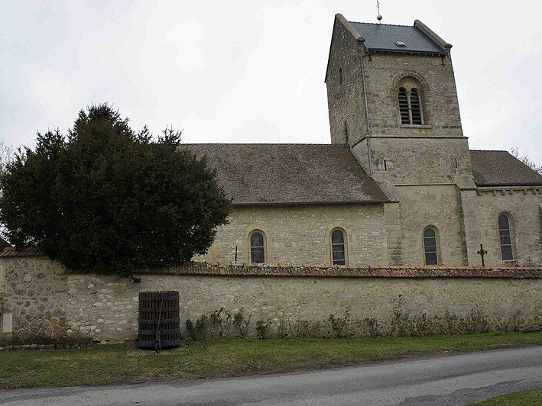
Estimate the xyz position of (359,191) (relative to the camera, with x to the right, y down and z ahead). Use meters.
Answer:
(4.30, -0.54, 22.65)

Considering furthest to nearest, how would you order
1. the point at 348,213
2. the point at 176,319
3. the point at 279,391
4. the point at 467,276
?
the point at 348,213 > the point at 467,276 > the point at 176,319 > the point at 279,391

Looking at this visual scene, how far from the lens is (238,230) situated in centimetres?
2139

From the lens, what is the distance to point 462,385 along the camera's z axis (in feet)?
28.0

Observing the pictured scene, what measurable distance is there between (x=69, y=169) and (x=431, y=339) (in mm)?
11213

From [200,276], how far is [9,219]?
18.0 ft

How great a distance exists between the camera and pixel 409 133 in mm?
25329

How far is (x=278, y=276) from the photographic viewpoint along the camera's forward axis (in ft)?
44.9

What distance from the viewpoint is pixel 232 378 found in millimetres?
9194

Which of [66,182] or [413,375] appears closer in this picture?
[413,375]

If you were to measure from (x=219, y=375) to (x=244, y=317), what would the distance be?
3.95 metres

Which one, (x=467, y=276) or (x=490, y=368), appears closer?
(x=490, y=368)

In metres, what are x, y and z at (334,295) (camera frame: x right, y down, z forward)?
(1.90, 2.78, 13.95)

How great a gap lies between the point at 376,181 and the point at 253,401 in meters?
17.9

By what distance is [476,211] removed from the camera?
2465cm

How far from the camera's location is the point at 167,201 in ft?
42.4

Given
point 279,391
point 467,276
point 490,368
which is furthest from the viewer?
point 467,276

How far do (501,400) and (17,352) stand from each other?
10584mm

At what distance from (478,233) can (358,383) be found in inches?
718

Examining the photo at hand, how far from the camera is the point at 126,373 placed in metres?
9.42

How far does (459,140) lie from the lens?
2574 cm

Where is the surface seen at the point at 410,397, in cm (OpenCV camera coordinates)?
(231, 323, 774)

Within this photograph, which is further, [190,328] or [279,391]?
[190,328]
